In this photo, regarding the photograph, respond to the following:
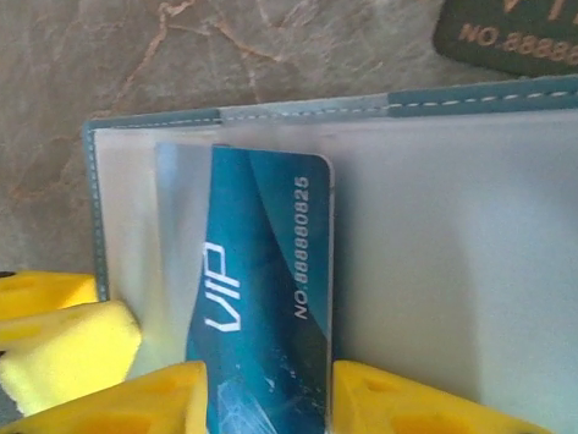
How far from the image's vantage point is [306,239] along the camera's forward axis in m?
0.087

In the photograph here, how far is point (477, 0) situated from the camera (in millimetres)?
76

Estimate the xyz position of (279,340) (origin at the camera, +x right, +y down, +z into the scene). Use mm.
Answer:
(-2, 24, 95)

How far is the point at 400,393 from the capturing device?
0.256 ft

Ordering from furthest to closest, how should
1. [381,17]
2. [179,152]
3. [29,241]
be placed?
[29,241]
[179,152]
[381,17]

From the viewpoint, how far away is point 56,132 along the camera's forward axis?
0.173m

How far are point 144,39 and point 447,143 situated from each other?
0.096 metres

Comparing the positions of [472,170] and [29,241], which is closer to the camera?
[472,170]

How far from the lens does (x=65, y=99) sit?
0.166 m

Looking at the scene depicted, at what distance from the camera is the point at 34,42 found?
177 mm

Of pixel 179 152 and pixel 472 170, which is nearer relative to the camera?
pixel 472 170

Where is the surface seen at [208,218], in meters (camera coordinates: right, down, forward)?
(-0.018, 0.000, 0.104)

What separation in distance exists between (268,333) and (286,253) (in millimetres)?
18

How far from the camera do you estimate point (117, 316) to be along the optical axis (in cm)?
13.1

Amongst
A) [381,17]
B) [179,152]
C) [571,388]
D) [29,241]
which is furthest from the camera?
[29,241]

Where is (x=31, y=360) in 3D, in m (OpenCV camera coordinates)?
(-0.058, 0.032, 0.105)

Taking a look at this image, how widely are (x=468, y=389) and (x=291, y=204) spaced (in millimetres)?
42

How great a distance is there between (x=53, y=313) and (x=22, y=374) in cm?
2.4

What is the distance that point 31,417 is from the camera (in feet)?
0.224

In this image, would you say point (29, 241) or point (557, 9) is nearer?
point (557, 9)

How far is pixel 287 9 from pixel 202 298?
0.067 m

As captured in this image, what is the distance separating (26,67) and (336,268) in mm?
163

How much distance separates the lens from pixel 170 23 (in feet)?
0.413
